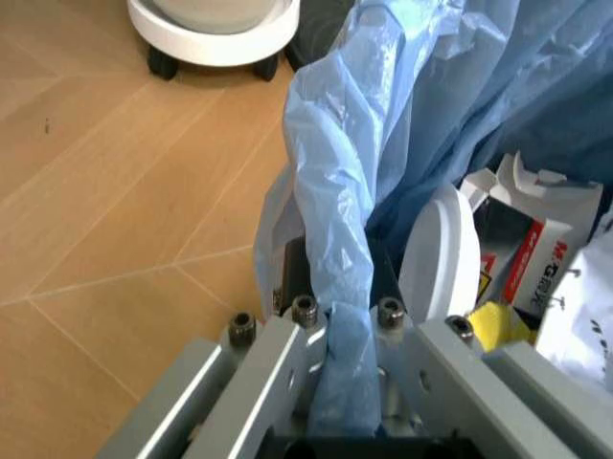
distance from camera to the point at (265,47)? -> Maybe 65.9 centimetres.
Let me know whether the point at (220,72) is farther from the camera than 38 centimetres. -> yes
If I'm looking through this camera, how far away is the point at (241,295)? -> That's 48.6 centimetres.
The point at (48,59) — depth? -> 67.2 centimetres, roughly.
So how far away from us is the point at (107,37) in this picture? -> About 73.4 centimetres.
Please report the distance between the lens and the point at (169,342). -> 44.1 centimetres or so.
